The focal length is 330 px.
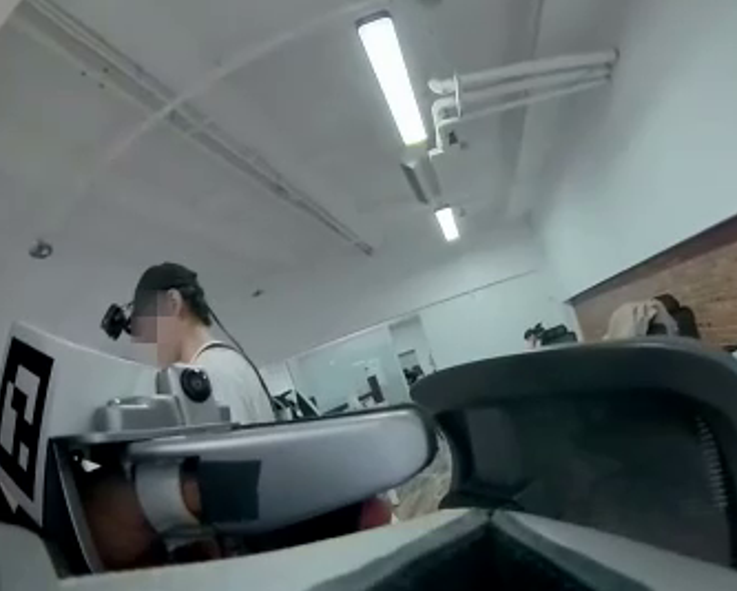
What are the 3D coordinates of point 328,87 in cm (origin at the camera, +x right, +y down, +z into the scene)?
(-40.8, -169.2, 270.9)

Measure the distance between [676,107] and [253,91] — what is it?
9.630 ft

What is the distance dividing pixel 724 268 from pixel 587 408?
242.1 centimetres

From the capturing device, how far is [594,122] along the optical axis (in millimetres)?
2346

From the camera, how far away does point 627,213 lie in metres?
2.29

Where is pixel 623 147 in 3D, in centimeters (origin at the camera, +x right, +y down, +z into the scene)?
(185.7, -125.9, 203.7)

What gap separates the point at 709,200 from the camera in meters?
1.26

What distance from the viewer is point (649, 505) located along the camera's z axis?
0.11 m

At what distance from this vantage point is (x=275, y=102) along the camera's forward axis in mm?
2758

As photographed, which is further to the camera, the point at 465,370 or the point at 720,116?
the point at 720,116

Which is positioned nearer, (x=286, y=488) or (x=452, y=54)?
(x=286, y=488)

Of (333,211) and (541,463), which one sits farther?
(333,211)

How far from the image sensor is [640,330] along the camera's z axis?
1.66 metres

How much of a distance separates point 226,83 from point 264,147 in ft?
2.73

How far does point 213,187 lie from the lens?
3675 millimetres

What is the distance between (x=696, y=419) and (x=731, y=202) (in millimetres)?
2068

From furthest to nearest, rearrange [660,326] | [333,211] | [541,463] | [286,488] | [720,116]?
[333,211] > [660,326] > [720,116] > [541,463] > [286,488]

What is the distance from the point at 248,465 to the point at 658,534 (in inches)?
8.06

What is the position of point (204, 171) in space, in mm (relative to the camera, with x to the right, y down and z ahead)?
(-1660, -1221, 3406)

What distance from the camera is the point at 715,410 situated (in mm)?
88

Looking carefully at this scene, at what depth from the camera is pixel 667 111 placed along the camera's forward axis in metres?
1.41

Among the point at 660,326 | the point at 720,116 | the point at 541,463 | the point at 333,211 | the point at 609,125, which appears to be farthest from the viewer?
the point at 333,211

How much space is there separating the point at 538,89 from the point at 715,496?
9.511 feet
